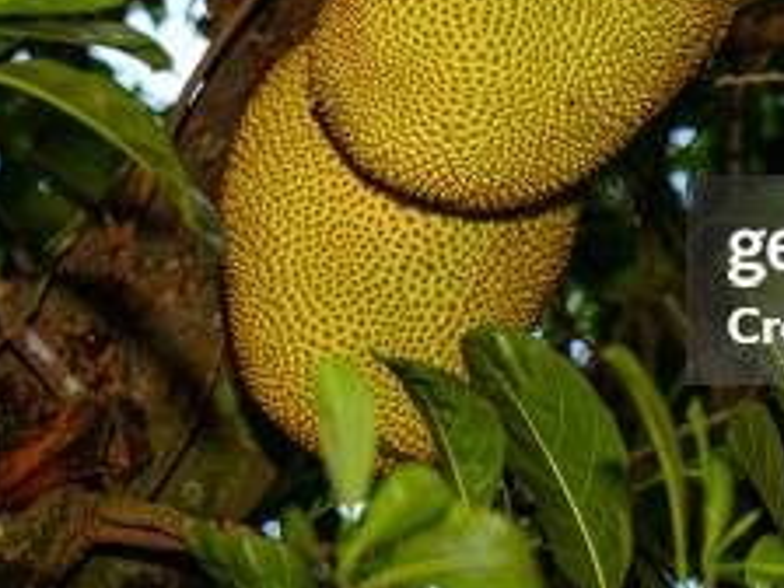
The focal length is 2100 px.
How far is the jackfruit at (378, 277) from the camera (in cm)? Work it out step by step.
Edges: (233, 138), (540, 316)
Actual size ~ 22.2 cm
Apparent size = sqrt((540 - 233)**2 + (316 - 138)**2) = 355 px
Depth = focal length * actual size / apparent size = 2100 * 22.2 / 355 = 131.3 cm
